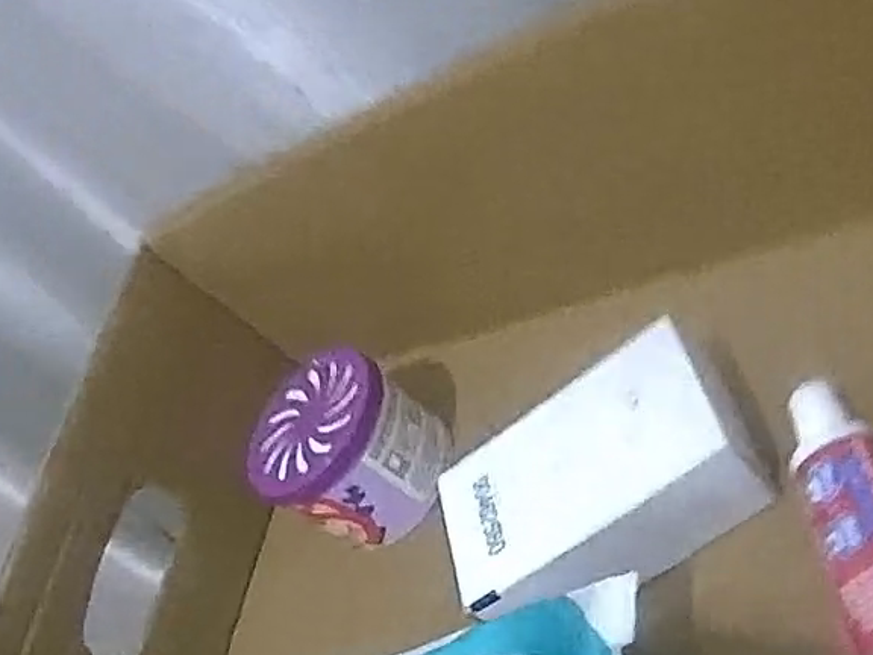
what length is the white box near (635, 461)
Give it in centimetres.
10.4 centimetres
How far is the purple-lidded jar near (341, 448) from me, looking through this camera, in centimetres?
43.5 centimetres
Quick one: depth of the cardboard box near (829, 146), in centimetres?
34.1 centimetres
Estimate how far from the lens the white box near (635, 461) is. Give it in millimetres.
339 millimetres
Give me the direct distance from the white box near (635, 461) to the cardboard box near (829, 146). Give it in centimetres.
12.7 centimetres
